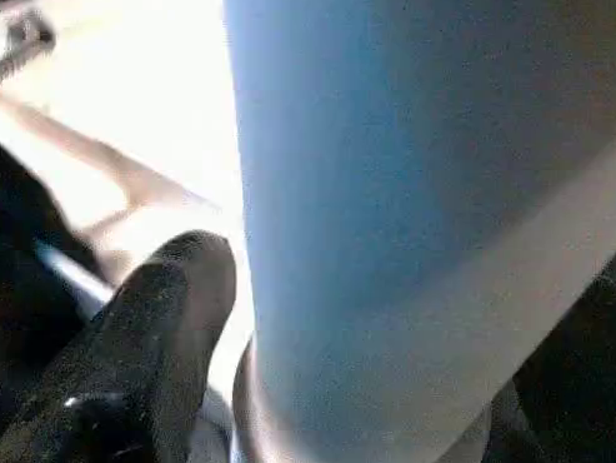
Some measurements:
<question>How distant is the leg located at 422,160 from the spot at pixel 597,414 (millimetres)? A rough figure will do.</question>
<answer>45 millimeters</answer>
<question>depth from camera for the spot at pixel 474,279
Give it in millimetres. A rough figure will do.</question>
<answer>56 millimeters</answer>
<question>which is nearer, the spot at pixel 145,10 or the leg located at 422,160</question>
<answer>The leg located at 422,160</answer>
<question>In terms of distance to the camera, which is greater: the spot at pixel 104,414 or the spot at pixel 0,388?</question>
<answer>The spot at pixel 0,388</answer>
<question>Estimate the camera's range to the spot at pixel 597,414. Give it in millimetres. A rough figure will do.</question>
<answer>64 millimeters</answer>
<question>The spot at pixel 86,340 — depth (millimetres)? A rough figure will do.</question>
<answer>68 millimeters</answer>
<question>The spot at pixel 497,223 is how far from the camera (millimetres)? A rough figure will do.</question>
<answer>51 millimeters</answer>
